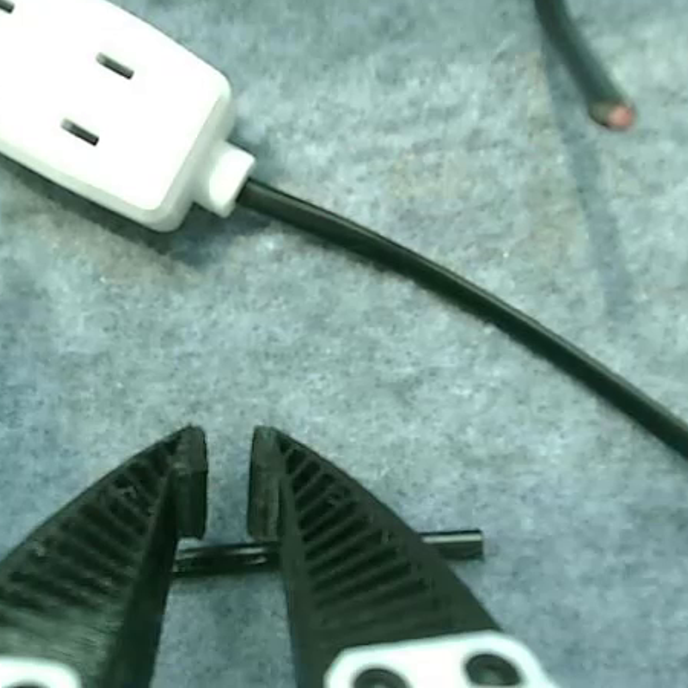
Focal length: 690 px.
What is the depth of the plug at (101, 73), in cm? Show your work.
Physical span ≈ 3.0 cm
Edge pixels: (45, 177), (133, 16)
Span in the image = sqrt((133 - 45)^2 + (177 - 16)^2) = 183 px
Distance from the camera = focal length * physical span / span in the image = 690 * 3.0 / 183 = 11.3 cm
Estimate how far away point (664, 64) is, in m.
0.123
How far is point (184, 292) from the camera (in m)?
0.130
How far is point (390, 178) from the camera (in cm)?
12.7
